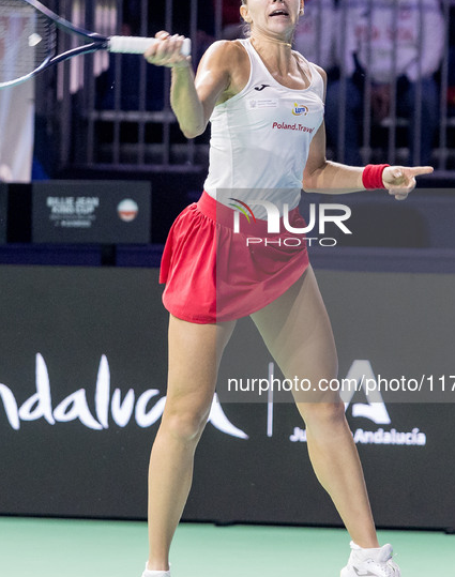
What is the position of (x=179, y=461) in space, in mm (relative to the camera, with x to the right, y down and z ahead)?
(-127, 458, 7296)

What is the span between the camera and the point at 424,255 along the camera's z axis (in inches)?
481

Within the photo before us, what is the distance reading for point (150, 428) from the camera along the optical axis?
451 inches

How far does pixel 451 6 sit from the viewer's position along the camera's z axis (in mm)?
16851

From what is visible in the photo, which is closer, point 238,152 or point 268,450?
point 238,152

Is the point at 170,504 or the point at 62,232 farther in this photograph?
the point at 62,232

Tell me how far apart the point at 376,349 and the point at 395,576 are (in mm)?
3884

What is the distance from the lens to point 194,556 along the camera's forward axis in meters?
10.3

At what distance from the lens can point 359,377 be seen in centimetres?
1132

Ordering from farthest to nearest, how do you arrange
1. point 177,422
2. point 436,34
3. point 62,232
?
point 436,34
point 62,232
point 177,422

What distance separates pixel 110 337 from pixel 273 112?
173 inches

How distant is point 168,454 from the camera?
7.31m

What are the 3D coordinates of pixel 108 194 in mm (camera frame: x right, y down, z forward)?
(-541, -429, 12570)

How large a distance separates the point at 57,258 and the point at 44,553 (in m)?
4.82

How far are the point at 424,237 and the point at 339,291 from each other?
2.91 meters

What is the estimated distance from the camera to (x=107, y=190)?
12578 millimetres

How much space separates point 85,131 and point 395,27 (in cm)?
209

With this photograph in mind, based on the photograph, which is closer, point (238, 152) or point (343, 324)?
point (238, 152)

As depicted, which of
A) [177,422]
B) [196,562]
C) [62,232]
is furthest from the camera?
[62,232]

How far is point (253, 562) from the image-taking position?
10224 mm

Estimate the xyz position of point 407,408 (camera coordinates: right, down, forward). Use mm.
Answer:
(737, 492, 11321)

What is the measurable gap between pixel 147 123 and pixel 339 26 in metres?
1.48

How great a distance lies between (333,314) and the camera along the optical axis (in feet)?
37.0
